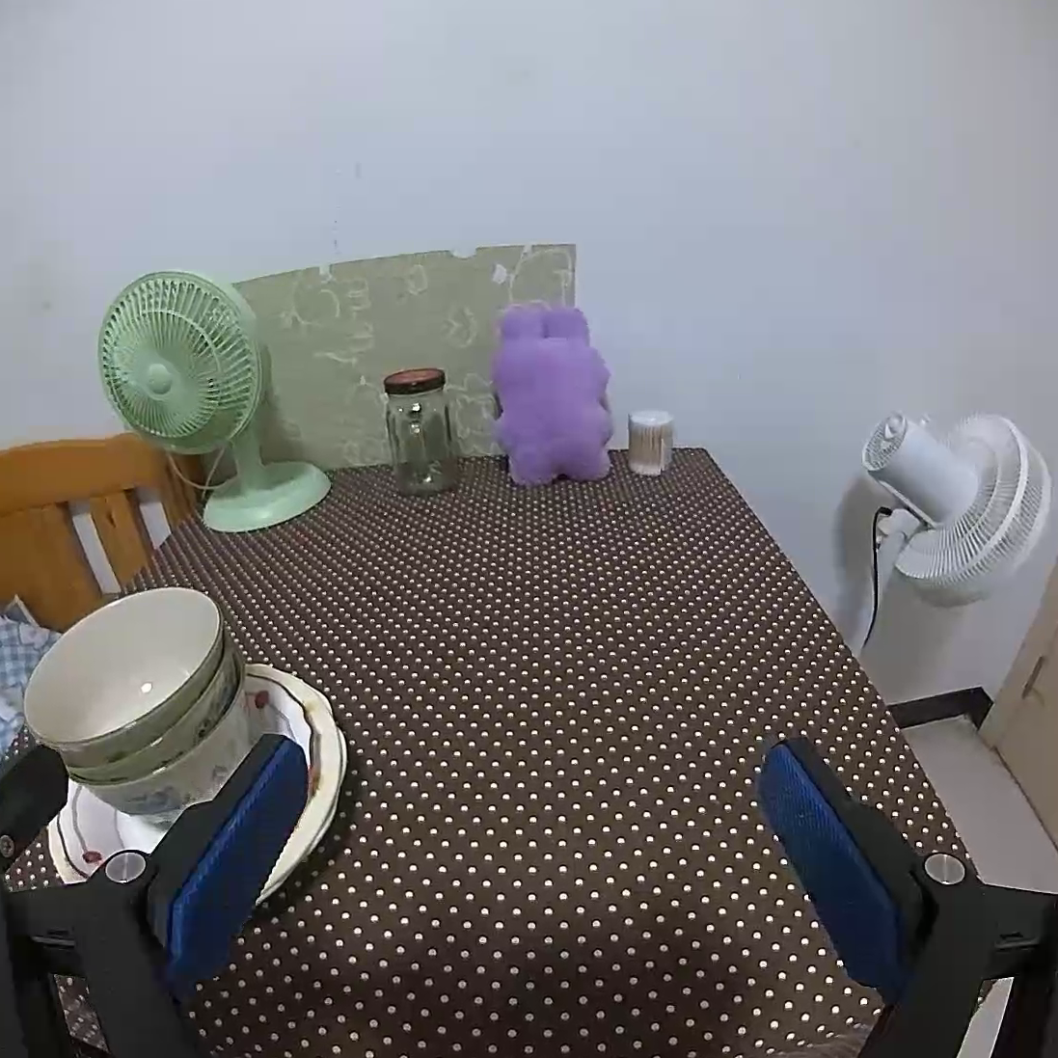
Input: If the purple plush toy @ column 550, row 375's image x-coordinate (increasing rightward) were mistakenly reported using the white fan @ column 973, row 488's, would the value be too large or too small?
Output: too large
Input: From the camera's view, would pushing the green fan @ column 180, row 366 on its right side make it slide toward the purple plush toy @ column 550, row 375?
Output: no
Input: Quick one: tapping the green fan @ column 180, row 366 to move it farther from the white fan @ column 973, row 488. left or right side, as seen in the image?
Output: right
